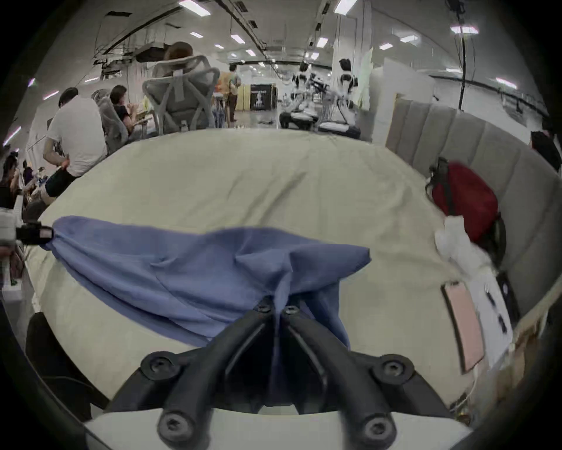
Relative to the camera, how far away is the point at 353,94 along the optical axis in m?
1.980

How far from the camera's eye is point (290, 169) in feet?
1.396

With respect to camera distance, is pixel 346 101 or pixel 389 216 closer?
pixel 389 216

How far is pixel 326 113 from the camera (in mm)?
2977

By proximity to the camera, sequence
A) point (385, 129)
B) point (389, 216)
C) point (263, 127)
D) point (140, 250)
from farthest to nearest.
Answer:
point (263, 127), point (385, 129), point (389, 216), point (140, 250)

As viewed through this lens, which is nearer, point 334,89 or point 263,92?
point 334,89

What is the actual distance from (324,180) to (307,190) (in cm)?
7.2

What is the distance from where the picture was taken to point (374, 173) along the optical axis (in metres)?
0.459

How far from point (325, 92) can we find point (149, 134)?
8.701 feet

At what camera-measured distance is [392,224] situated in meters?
0.280

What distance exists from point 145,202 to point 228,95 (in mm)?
1906

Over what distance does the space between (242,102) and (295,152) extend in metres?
7.368

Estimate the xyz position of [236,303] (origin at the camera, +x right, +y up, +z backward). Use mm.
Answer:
(-39, -70, -135)

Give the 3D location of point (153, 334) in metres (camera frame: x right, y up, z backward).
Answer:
(-0.130, -0.111, -0.112)

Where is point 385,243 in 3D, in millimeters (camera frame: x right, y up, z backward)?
(175, -31, -243)

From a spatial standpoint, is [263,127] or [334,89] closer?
[334,89]

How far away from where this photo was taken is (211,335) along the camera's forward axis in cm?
12.0

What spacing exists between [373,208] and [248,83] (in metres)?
7.758

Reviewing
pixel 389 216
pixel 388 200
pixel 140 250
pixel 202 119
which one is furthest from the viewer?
pixel 202 119

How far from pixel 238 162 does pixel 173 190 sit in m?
0.204

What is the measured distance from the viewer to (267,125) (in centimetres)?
342.4

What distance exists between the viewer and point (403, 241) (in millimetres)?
248

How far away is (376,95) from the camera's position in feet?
6.435
